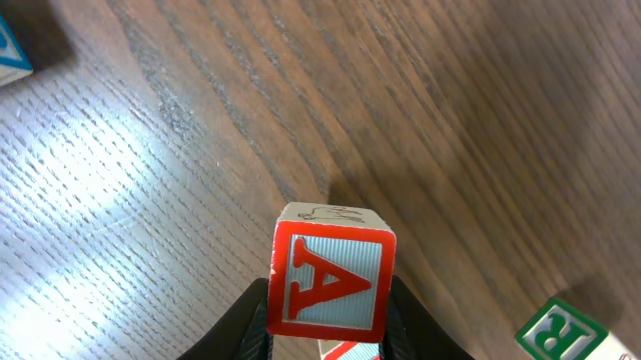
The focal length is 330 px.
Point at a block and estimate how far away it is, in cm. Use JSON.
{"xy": [335, 240], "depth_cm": 7.8}
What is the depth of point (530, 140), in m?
0.145
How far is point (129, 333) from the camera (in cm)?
13.8
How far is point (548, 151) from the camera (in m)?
0.147
